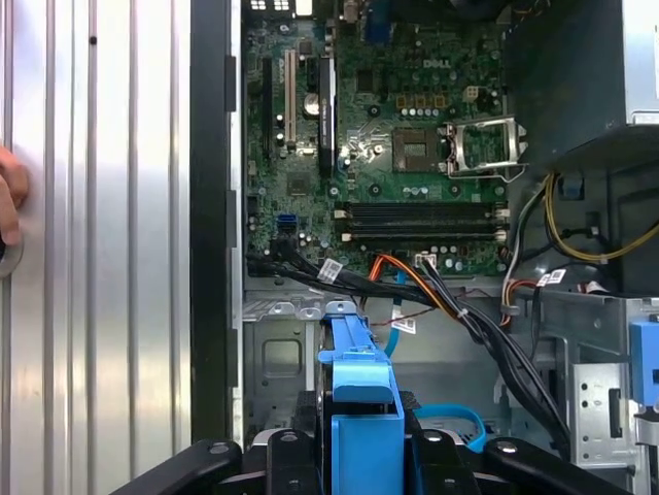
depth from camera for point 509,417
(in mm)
Maybe 392 millimeters.
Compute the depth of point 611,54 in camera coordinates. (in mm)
Roughly 258 millimeters from the viewpoint.
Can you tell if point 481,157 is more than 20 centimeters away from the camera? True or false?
true
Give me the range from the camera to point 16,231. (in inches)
About 14.7 inches from the camera.
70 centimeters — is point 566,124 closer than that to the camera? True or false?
true
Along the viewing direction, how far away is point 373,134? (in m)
Approximately 0.383 meters.
